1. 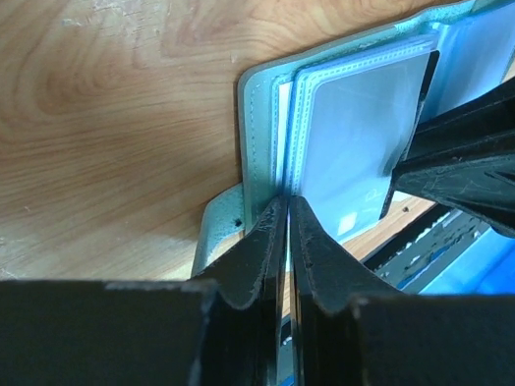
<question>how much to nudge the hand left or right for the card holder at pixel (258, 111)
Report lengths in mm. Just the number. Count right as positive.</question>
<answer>-7</answer>
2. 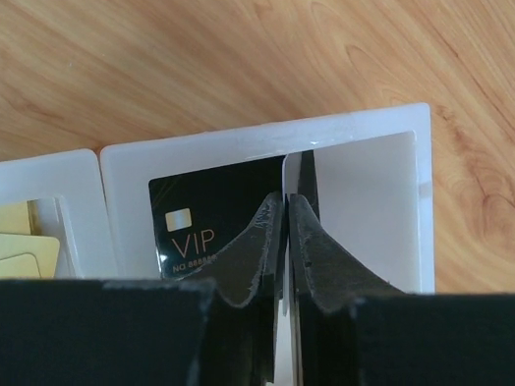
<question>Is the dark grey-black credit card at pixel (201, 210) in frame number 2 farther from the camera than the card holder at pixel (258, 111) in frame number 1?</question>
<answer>Yes.</answer>
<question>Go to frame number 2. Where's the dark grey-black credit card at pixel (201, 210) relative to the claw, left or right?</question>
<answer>left</answer>
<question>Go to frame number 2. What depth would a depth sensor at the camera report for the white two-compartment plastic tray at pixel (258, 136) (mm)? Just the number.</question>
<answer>133</answer>
